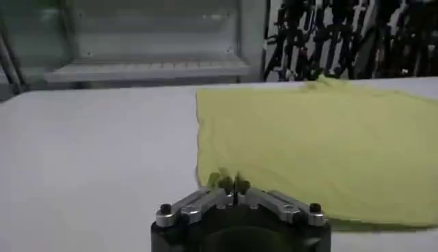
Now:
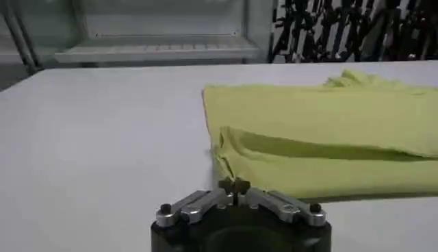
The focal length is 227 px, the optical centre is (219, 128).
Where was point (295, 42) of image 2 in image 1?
[288, 58]
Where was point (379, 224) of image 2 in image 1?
out of view
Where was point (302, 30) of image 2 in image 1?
[294, 47]
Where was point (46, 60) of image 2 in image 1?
[33, 80]
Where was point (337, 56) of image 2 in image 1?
[331, 72]
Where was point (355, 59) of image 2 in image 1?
[349, 75]
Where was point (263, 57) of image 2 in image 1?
[256, 74]
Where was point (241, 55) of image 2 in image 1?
[235, 73]
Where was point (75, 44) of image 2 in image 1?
[66, 64]
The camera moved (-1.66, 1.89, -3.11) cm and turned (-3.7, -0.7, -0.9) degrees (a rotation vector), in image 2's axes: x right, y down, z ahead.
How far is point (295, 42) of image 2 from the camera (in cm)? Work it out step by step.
In image 1: (288, 58)
Lens distortion: small
With the camera's turn undone = (288, 58) rotated by (3.7, 0.7, 0.9) degrees = (294, 42)
Parallax in x = 294 - 295 = -1 px, too small to triangulate
Depth by eye ~ 116.1 cm
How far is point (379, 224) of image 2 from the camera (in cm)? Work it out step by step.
In image 1: out of view, so can't triangulate
Depth by eye ~ 20.5 cm
